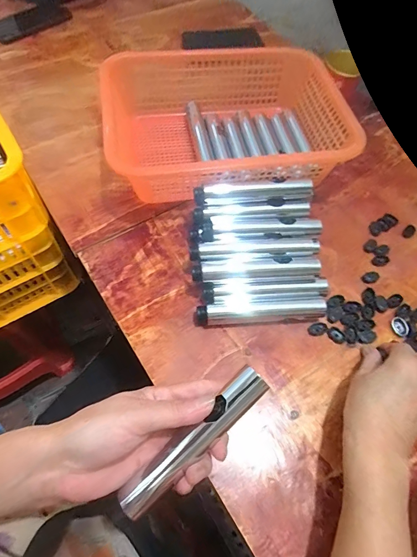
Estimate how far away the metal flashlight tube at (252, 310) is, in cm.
39.9
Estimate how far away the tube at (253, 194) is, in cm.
43.6
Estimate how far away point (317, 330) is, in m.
0.405
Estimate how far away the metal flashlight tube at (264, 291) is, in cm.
41.4
